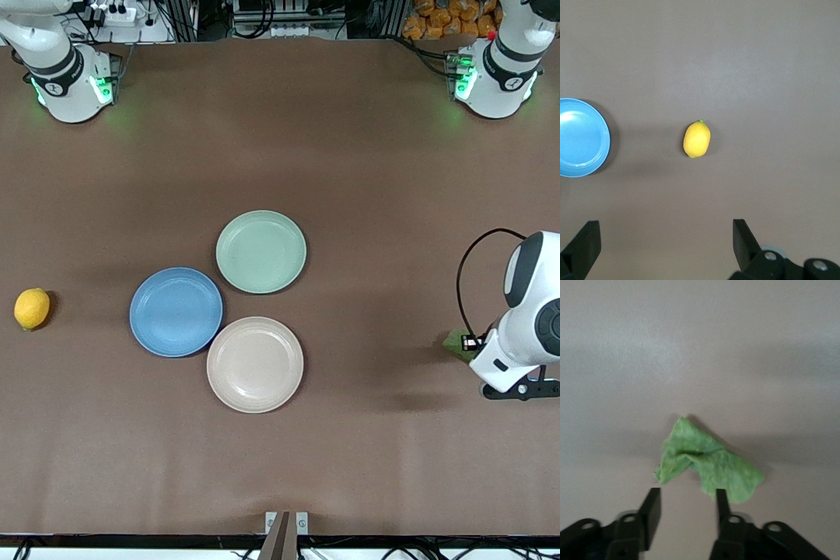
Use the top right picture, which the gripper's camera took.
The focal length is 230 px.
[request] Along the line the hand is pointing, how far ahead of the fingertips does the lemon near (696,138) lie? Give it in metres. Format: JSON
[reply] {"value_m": 0.340}
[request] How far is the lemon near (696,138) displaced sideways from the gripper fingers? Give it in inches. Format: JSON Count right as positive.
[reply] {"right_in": 1.8}
